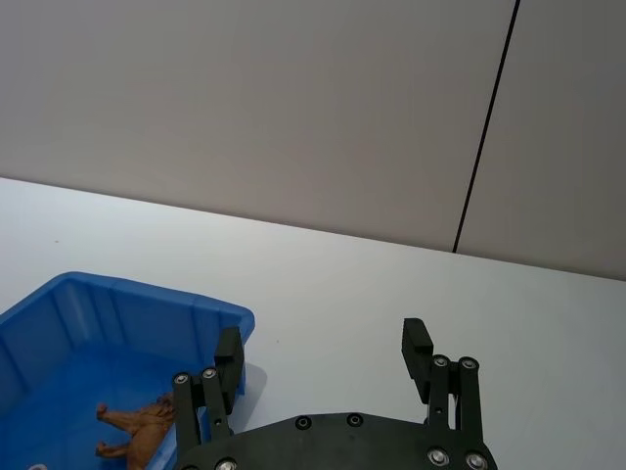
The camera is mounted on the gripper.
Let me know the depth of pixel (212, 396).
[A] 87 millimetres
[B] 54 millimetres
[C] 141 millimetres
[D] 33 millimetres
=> [C]
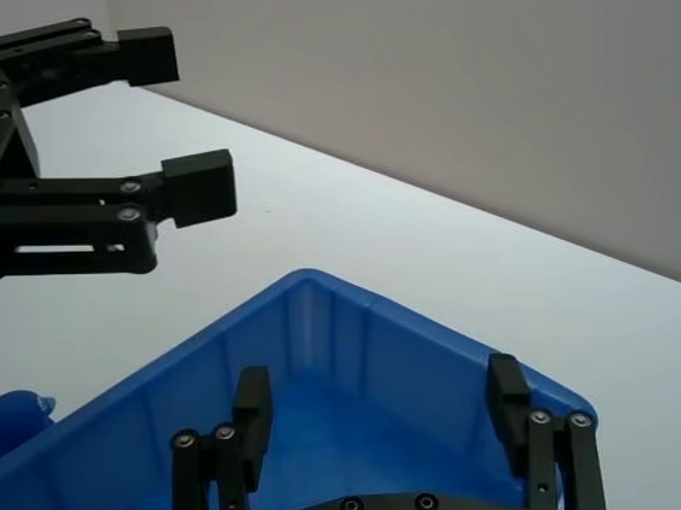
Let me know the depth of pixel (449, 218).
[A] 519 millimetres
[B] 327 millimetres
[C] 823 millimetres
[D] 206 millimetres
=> [A]
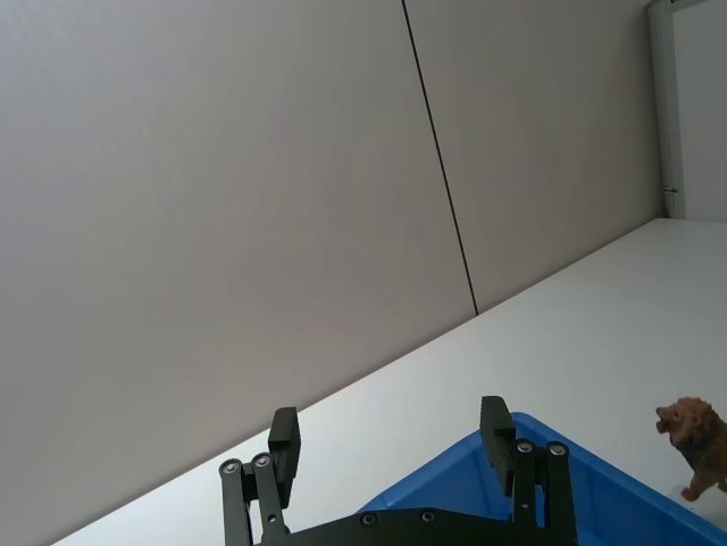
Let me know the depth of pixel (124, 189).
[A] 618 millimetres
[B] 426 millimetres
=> [B]
